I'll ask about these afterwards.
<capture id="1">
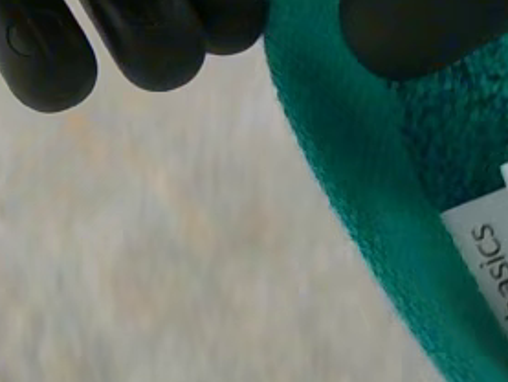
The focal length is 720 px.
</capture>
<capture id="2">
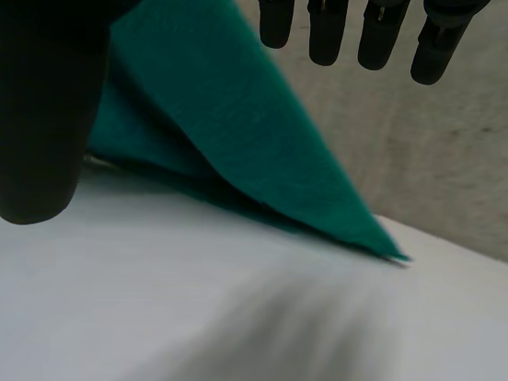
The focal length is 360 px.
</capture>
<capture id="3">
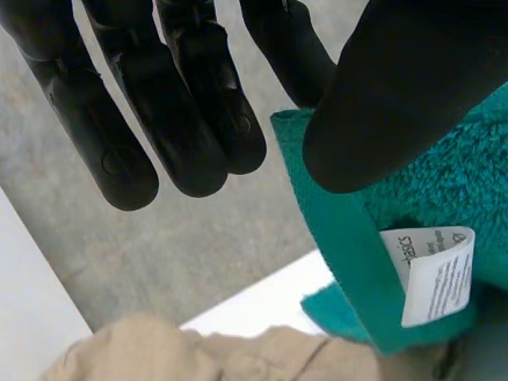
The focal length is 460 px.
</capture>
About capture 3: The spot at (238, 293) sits 63 cm from the camera.
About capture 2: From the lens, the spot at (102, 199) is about 36 cm away.
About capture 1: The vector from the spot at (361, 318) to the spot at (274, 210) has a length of 13 cm.
